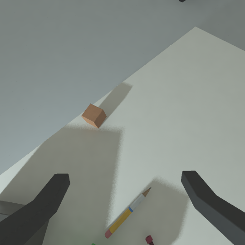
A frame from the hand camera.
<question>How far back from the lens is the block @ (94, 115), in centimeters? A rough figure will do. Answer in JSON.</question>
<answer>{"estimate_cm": 27}</answer>
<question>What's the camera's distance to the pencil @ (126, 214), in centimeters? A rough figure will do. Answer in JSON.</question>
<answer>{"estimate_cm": 22}</answer>
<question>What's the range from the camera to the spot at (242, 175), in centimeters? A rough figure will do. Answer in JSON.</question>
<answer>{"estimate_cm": 22}</answer>
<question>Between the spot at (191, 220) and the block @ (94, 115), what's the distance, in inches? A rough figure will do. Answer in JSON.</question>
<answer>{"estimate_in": 9}</answer>
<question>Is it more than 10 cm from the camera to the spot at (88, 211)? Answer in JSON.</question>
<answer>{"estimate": true}</answer>
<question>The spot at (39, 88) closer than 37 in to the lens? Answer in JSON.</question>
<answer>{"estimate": false}</answer>
